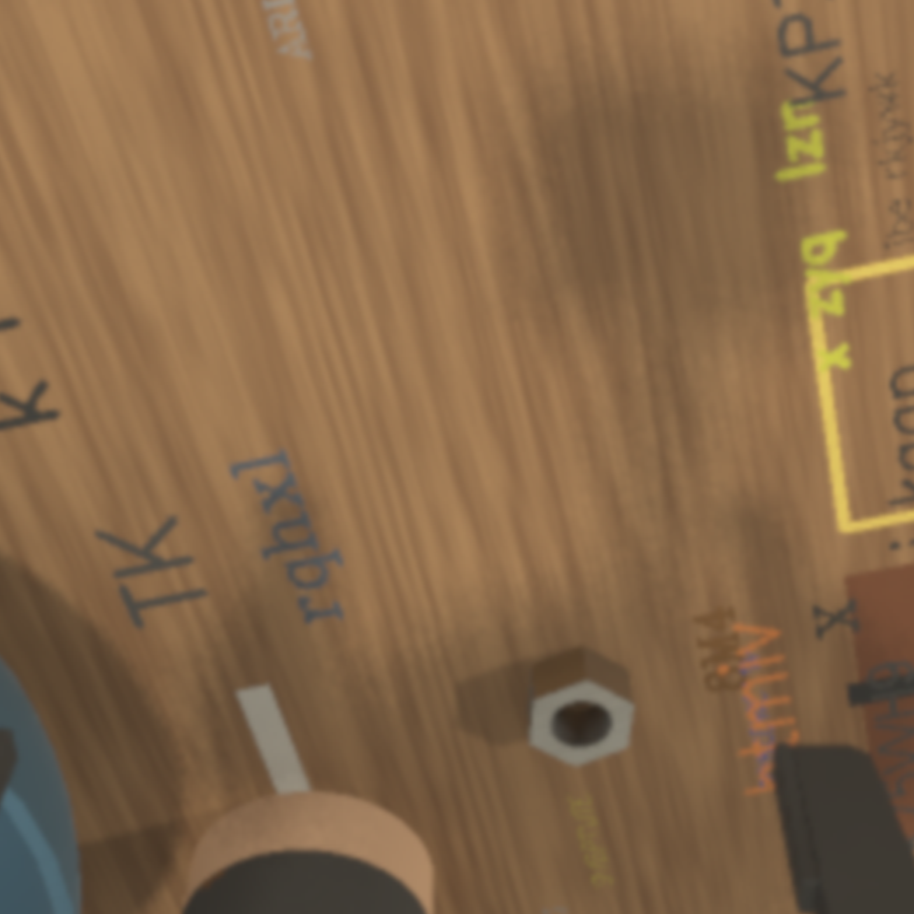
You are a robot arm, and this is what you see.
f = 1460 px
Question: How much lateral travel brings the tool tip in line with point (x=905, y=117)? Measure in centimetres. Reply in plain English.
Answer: The horizontal offset in the image from the tool tip to point (x=905, y=117) is 7 cm to the right.

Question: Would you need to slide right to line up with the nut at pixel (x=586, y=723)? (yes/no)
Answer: yes

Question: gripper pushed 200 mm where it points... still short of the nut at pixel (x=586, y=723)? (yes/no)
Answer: no

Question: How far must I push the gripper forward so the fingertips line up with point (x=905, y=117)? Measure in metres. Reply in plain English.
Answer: In the gripper's forward direction, the gap from the tips to point (x=905, y=117) measures 0.12 m.

